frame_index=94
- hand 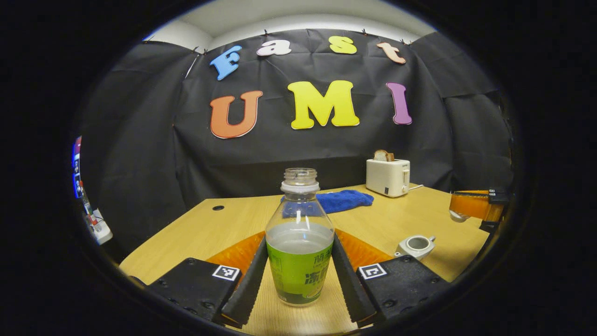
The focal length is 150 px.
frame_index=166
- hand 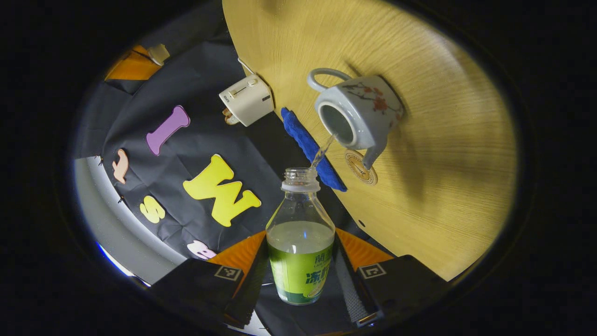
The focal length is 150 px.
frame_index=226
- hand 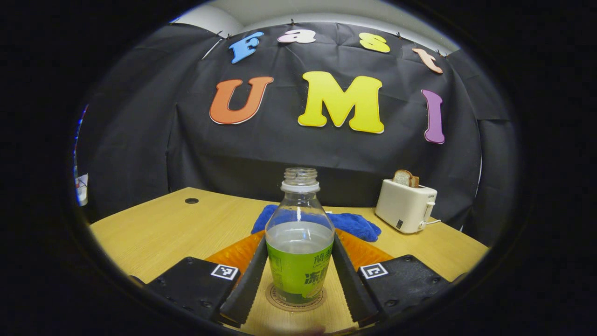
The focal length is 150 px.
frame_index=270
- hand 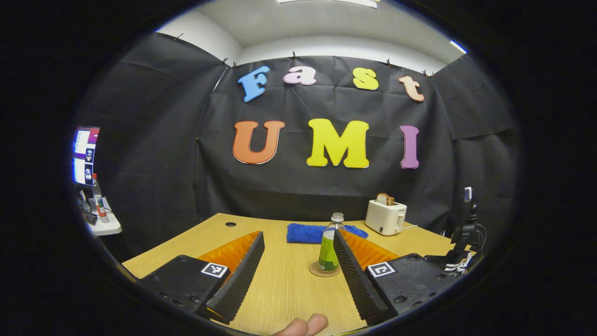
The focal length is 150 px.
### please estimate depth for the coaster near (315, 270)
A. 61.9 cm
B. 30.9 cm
B

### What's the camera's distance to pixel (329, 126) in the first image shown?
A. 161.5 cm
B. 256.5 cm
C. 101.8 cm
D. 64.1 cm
D

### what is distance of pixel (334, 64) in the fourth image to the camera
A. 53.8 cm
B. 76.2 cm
B

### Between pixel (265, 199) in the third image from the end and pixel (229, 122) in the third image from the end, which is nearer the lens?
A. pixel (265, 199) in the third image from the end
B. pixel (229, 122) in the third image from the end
B

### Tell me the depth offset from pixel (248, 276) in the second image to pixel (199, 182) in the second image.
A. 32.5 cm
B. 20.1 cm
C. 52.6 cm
C

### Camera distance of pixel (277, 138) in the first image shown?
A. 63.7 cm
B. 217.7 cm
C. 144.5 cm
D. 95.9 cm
A

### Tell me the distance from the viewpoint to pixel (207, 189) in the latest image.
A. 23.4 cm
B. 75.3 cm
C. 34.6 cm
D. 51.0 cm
B

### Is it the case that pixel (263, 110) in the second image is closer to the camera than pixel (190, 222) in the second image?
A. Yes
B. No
A

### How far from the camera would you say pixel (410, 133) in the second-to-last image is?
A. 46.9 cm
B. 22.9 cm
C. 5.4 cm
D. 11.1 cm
A

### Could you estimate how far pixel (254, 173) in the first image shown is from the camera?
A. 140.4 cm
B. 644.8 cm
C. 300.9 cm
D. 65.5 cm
D

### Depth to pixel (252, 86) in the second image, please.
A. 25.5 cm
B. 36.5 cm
B

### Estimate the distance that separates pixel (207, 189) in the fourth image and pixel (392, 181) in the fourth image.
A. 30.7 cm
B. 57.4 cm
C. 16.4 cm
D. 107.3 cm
D

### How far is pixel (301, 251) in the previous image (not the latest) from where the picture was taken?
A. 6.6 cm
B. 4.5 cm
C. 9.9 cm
C

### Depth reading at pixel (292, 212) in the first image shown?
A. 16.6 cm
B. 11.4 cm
B

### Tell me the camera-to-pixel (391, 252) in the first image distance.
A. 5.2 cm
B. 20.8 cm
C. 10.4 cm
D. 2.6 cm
B

